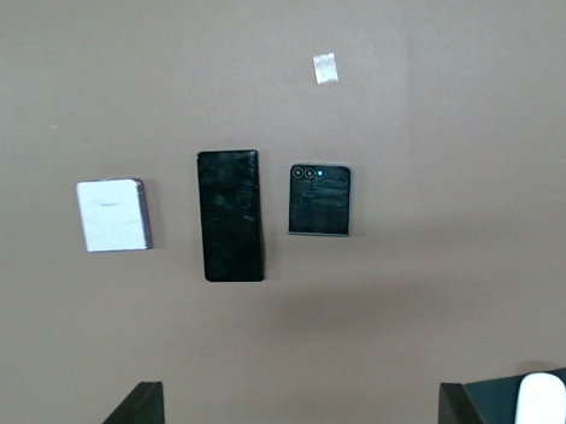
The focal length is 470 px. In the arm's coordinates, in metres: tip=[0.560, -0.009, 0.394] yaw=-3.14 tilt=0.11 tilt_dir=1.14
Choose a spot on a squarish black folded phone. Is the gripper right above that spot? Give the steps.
Squarish black folded phone: at (319, 198)
Spot straight below the gripper: (338, 207)
Offset right in the image ≈ -0.021 m
Offset up in the image ≈ 0.012 m
Image right, in the arm's axes = (cos(yaw), sin(yaw)) = (cos(-3.14), sin(-3.14)) = (-1.000, -0.002)
Image up, in the arm's axes = (-sin(yaw), cos(yaw)) = (0.002, -1.000)
Move = offset right * image right + offset up * image up = -0.021 * (-1.000, -0.002) + 0.012 * (0.002, -1.000) = (0.021, -0.012) m
Target = tip + move = (0.560, -0.009) + (0.021, -0.012) = (0.581, -0.021) m
Distance to move = sqrt(0.021^2 + (-0.012)^2) = 0.024 m
Lined up (within 0.02 m)? 0.024 >= 0.02, so no
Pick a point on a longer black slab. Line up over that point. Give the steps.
Longer black slab: at (231, 216)
Spot straight below the gripper: (338, 207)
Offset right in the image ≈ -0.125 m
Offset up in the image ≈ -0.008 m
Image right, in the arm's axes = (cos(yaw), sin(yaw)) = (cos(-3.14), sin(-3.14)) = (-1.000, -0.002)
Image up, in the arm's axes = (-sin(yaw), cos(yaw)) = (0.002, -1.000)
Move = offset right * image right + offset up * image up = -0.125 * (-1.000, -0.002) + (-0.008) * (0.002, -1.000) = (0.125, 0.008) m
Target = tip + move = (0.560, -0.009) + (0.125, 0.008) = (0.685, -0.001) m
Distance to move = sqrt(0.125^2 + 0.008^2) = 0.125 m
Already lined up (within 0.02 m)? 0.125 >= 0.02, so no
